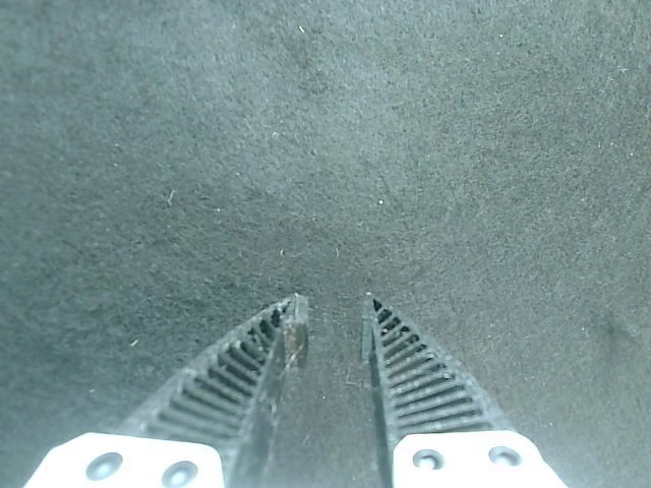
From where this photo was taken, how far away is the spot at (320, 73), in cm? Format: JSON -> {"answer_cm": 14.8}
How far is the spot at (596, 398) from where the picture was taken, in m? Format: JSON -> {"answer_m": 0.161}
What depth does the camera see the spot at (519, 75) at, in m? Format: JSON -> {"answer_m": 0.166}
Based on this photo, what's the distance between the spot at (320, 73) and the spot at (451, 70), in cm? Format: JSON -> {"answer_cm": 4.7}
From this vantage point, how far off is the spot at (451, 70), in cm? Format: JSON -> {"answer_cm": 16.0}
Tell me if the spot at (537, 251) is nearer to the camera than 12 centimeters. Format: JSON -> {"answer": false}
